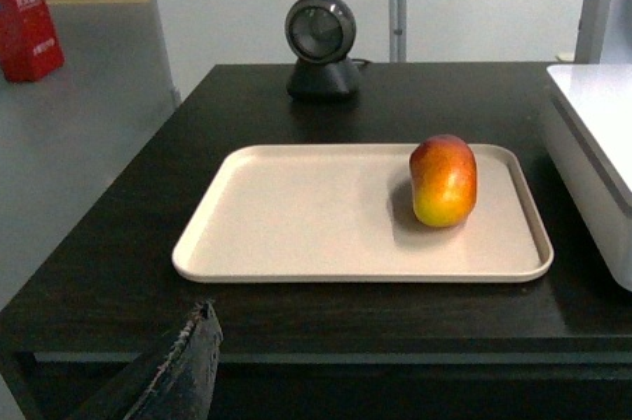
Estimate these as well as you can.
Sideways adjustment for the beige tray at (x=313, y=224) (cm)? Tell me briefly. 8.0 centimetres to the left, approximately.
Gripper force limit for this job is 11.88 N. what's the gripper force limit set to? 11.88 N
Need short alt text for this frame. A red and yellow mango sits on a beige tray on a dark tabletop, with a round black device behind it.
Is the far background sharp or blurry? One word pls Blurry
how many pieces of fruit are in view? There is one piece of fruit.
